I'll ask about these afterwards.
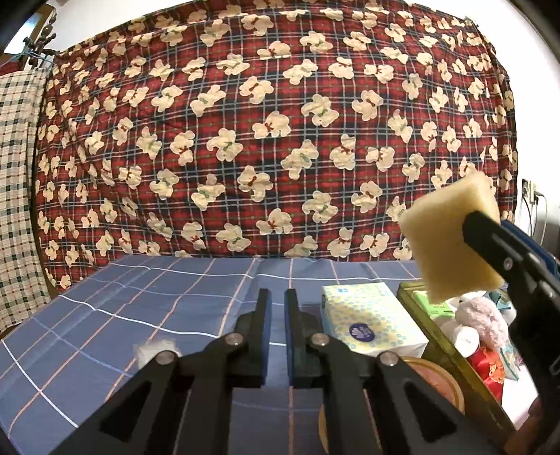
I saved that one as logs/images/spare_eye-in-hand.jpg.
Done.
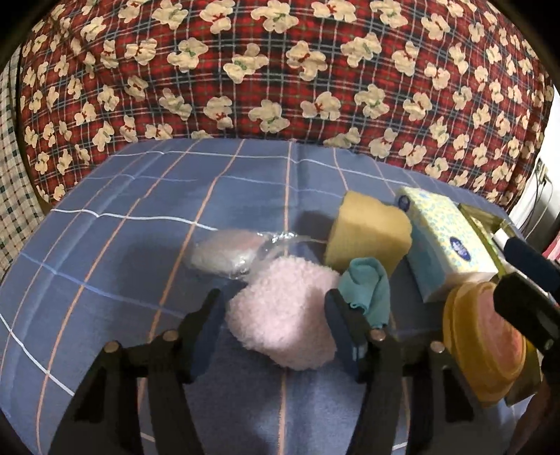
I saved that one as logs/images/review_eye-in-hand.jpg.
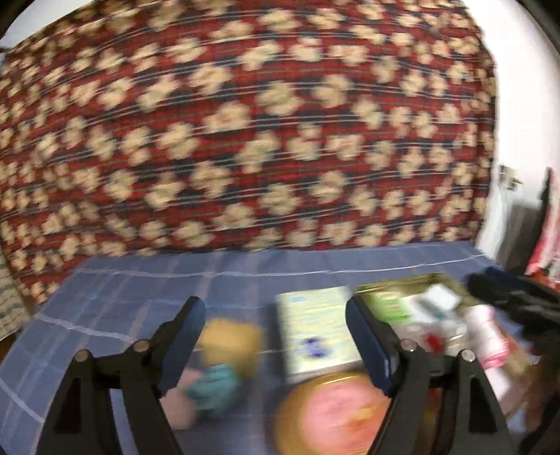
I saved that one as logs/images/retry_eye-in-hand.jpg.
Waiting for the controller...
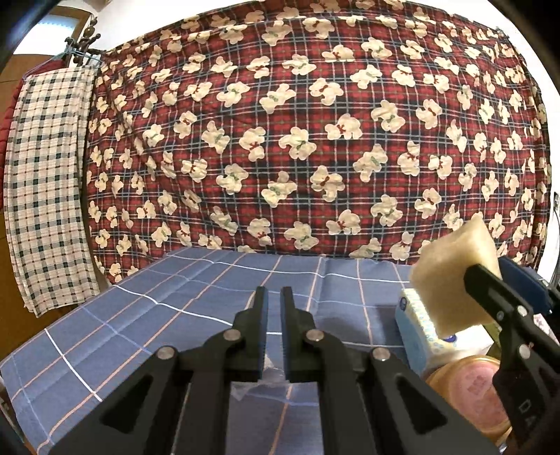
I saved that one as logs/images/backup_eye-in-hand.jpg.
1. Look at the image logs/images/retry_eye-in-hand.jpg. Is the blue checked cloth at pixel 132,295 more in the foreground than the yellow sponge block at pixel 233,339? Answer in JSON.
{"estimate": false}
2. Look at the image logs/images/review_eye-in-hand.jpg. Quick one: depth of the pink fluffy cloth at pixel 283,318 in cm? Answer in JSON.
{"estimate_cm": 11.0}
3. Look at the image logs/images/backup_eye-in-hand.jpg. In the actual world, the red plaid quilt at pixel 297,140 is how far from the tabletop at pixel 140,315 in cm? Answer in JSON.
{"estimate_cm": 42.4}
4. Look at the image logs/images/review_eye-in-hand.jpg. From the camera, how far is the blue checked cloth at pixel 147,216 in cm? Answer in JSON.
{"estimate_cm": 20.0}
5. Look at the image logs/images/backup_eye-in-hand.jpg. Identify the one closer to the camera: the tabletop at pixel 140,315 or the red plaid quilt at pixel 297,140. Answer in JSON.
{"estimate": "tabletop"}
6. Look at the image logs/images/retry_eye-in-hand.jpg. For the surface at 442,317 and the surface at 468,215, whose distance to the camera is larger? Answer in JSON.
{"estimate": "surface at 468,215"}
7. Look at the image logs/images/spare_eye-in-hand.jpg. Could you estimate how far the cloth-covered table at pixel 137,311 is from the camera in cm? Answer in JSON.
{"estimate_cm": 26.9}
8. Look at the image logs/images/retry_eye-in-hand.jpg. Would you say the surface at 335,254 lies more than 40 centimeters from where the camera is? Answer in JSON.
{"estimate": true}
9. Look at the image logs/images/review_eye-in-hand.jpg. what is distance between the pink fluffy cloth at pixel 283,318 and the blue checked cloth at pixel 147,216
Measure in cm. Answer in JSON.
{"estimate_cm": 18.0}
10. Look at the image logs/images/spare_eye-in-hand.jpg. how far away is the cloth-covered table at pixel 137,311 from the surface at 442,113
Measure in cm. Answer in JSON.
{"estimate_cm": 78.5}
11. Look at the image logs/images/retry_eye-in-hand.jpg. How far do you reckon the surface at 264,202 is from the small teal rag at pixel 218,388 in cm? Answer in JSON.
{"estimate_cm": 35.8}
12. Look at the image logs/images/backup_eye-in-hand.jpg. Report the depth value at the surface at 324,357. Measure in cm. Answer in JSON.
{"estimate_cm": 6.5}
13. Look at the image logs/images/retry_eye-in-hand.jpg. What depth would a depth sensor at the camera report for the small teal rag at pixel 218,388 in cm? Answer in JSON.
{"estimate_cm": 17.1}
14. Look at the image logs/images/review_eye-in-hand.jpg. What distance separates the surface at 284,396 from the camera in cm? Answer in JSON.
{"estimate_cm": 10.2}
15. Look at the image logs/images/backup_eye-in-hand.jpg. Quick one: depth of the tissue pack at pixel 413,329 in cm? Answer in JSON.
{"estimate_cm": 18.4}
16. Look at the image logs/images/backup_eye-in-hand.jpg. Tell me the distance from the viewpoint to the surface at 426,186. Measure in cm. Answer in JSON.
{"estimate_cm": 37.7}
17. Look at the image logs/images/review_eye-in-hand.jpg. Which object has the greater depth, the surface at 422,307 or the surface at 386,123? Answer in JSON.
{"estimate": "surface at 386,123"}
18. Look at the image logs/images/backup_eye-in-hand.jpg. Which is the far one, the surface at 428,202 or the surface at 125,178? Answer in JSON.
{"estimate": "surface at 125,178"}
